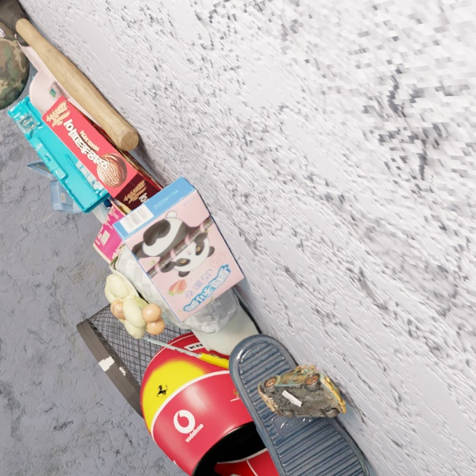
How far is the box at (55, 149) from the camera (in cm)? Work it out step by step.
Edge pixels: (9, 107), (93, 210)
Real size ≈ 21.4 cm
Apparent size = √((93 − 9)² + (210 − 107)²) = 133 px
Focal length ≈ 730 px
Distance from the camera = focal length × real size ÷ apparent size = 730 × 21.4 ÷ 133 = 117.5 cm
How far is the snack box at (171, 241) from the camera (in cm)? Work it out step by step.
Edge pixels: (153, 196), (221, 295)
Real size ≈ 12.6 cm
Apparent size = √((221 − 153)² + (295 − 196)²) = 120 px
Distance from the camera = focal length × real size ÷ apparent size = 730 × 12.6 ÷ 120 = 76.7 cm
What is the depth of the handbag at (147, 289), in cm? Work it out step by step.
Edge pixels: (111, 262), (234, 313)
Real size ≈ 17.0 cm
Apparent size = √((234 − 111)² + (313 − 262)²) = 133 px
Distance from the camera = focal length × real size ÷ apparent size = 730 × 17.0 ÷ 133 = 93.3 cm
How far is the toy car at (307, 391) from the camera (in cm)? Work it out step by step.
Edge pixels: (258, 392), (340, 392)
Real size ≈ 8.8 cm
Apparent size = 340 − 258 = 82 px
Distance from the camera = focal length × real size ÷ apparent size = 730 × 8.8 ÷ 82 = 78.3 cm
